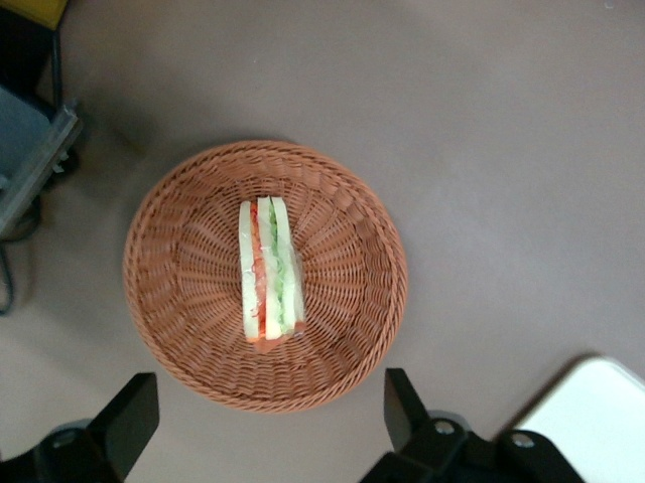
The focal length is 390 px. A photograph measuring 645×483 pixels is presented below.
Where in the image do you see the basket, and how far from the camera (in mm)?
(343,331), 460 mm

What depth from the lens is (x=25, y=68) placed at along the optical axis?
1.318 feet

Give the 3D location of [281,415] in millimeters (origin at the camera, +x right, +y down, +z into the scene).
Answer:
(-56, 215, 498)

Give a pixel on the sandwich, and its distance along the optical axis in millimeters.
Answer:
[269,273], 359 millimeters

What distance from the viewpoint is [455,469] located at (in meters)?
0.092

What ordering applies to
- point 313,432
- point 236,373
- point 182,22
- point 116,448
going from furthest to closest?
point 313,432
point 236,373
point 182,22
point 116,448

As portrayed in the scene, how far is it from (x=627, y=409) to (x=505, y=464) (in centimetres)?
52.5

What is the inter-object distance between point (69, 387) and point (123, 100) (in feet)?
1.202

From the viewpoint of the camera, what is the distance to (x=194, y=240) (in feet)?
1.430

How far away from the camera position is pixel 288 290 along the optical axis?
0.353m

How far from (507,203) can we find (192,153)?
0.352m

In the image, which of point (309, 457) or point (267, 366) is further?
point (309, 457)

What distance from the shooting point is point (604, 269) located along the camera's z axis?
44.5 centimetres

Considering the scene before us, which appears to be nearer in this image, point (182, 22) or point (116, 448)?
point (116, 448)

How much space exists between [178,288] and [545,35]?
1.567ft

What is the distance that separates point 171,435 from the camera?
1.669 feet

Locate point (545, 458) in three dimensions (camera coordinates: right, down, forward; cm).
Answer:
(5.2, 5.0, 9.2)

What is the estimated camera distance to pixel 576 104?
40.8 cm

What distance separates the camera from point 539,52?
0.399m
